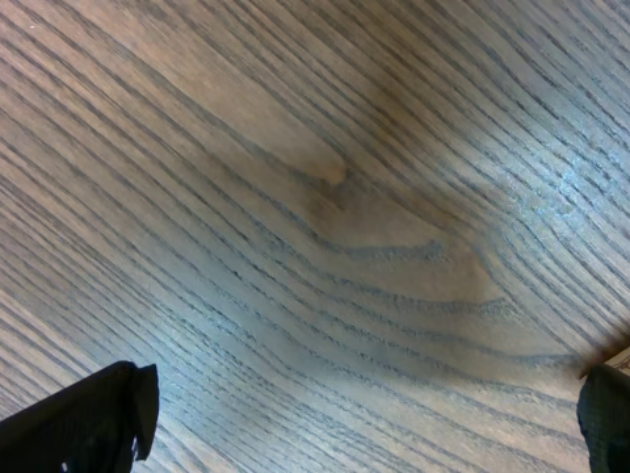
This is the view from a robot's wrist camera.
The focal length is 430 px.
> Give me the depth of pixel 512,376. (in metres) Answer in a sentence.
The distance between the lens and pixel 512,376 is 0.143 m.
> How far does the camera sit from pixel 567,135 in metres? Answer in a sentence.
Seen from the camera, pixel 567,135 lies at a depth of 0.122 m.
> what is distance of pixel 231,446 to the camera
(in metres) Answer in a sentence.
Pixel 231,446 is at a depth of 0.171 m.
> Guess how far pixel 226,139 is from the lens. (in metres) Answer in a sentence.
The distance between the lens and pixel 226,139 is 0.143 m.
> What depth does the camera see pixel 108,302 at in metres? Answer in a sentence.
Pixel 108,302 sits 0.166 m from the camera.
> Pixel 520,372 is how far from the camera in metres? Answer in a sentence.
Relative to the camera, pixel 520,372 sits at a depth of 0.142 m.
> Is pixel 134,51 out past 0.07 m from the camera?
Yes.
